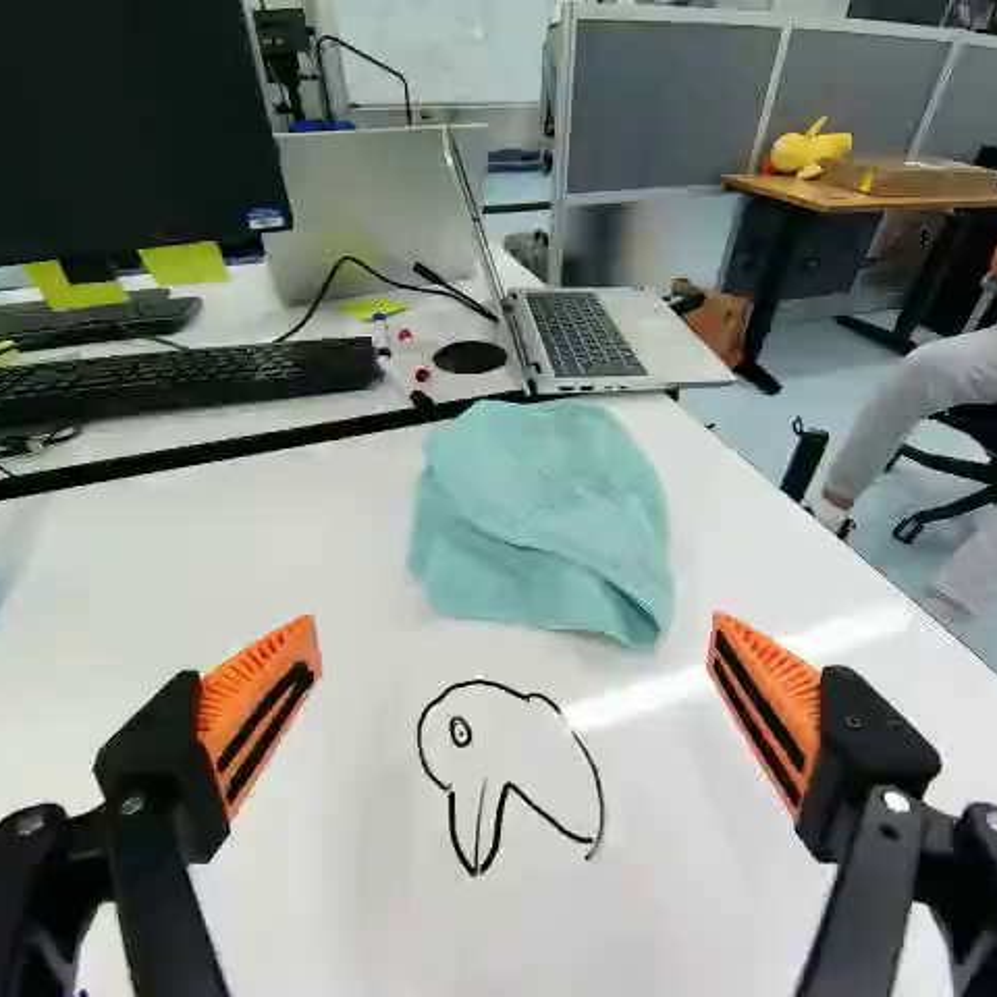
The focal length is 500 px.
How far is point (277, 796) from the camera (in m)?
0.24
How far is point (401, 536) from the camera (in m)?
0.38
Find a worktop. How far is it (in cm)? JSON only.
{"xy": [283, 549], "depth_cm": 37.4}
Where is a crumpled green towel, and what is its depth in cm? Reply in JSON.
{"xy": [541, 522], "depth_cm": 34.7}
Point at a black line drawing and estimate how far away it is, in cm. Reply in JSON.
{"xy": [507, 790], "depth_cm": 24.8}
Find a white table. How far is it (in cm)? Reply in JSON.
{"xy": [241, 541], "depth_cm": 38.0}
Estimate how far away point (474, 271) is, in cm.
81.1
